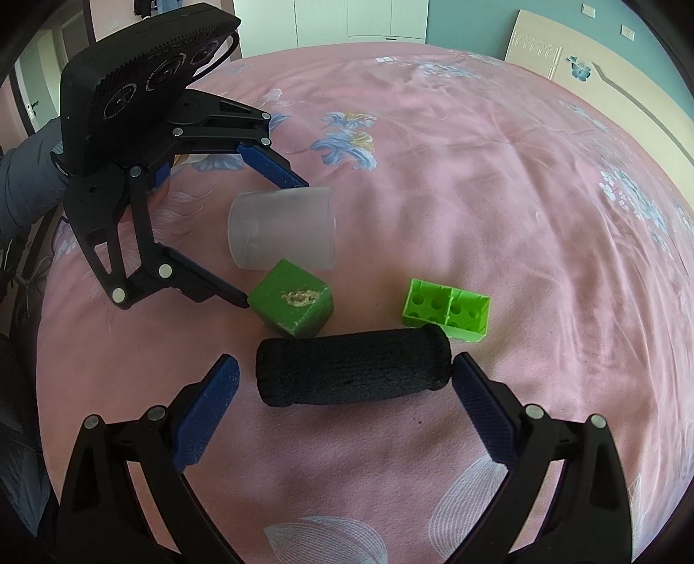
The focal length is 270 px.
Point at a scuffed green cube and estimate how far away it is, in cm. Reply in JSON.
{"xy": [292, 303], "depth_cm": 11.9}
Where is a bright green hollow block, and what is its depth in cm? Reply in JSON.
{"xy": [446, 310], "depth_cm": 12.2}
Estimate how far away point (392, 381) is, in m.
0.101
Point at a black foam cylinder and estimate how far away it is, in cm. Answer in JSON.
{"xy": [351, 372], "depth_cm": 10.3}
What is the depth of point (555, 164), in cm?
24.1
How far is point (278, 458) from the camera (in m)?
0.102
